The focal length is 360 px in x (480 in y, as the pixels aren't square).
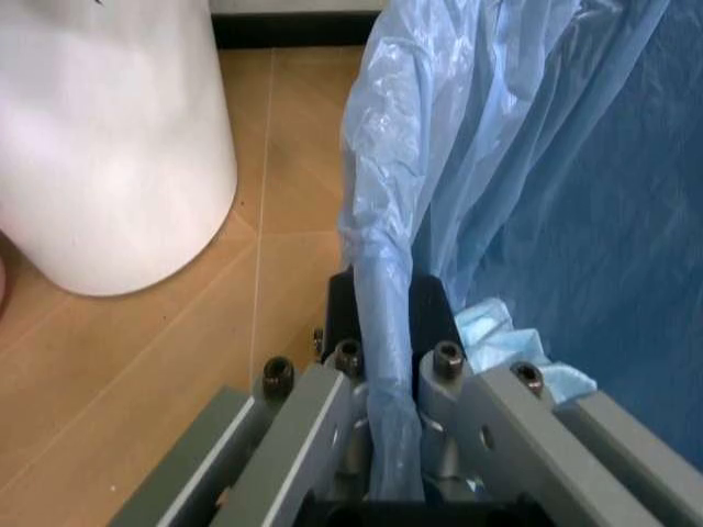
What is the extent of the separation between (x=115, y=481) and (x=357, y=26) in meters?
0.803

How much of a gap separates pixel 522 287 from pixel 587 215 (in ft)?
0.179

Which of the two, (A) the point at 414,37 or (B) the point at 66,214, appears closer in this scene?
(A) the point at 414,37

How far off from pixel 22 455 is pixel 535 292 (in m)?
0.576

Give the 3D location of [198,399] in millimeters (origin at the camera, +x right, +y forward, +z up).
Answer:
(-196, 462, -130)

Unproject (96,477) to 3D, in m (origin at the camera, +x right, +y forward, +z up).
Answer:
(-0.300, 0.417, -0.187)

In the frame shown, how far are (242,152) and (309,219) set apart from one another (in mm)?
183

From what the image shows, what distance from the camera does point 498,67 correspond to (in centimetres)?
14.6

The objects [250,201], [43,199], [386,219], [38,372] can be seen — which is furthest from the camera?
[250,201]

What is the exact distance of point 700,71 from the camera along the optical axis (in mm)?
151

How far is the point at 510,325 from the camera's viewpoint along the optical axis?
0.825 feet

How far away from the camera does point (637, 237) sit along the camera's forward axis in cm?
19.5

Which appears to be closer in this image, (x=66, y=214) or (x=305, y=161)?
(x=66, y=214)

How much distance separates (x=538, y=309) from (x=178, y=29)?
413mm

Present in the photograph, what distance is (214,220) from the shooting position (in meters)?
0.558

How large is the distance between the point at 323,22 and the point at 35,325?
27.68 inches

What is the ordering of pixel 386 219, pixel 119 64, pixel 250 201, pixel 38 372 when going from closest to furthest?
pixel 386 219 → pixel 119 64 → pixel 38 372 → pixel 250 201

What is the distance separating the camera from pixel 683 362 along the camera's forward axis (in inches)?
7.43

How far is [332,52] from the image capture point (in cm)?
84.6

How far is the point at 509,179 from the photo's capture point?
0.203 metres

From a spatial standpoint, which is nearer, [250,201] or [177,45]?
[177,45]

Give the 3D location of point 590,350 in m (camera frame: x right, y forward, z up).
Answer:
(0.157, 0.228, -0.041)

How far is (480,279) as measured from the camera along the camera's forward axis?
0.253m
